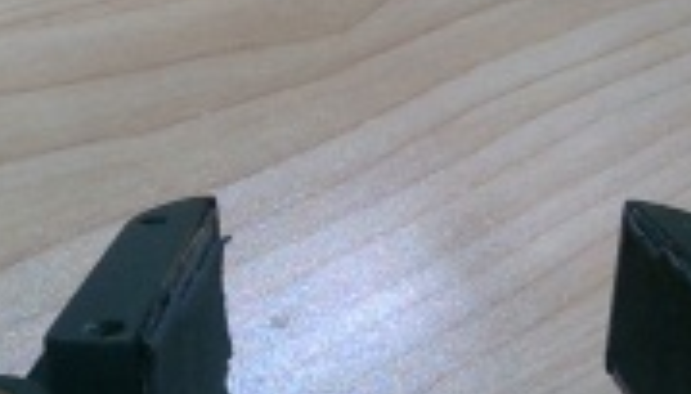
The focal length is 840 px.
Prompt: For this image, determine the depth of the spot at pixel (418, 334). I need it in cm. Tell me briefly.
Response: I'd say 13.0cm.

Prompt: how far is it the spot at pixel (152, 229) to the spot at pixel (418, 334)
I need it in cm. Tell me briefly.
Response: roughly 5.2cm

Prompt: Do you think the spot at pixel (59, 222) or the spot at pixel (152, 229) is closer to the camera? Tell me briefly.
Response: The spot at pixel (152, 229), by the look of it.

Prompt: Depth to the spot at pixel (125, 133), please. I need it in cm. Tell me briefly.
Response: Estimated at 13.9cm.

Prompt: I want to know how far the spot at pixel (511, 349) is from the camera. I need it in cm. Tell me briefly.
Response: That's 13.2cm.

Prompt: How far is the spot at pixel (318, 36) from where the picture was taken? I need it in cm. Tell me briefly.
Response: That's 16.0cm.

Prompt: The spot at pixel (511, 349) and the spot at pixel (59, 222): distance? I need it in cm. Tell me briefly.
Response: I get 7.3cm.

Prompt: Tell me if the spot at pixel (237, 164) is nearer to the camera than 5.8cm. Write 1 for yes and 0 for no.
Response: 0

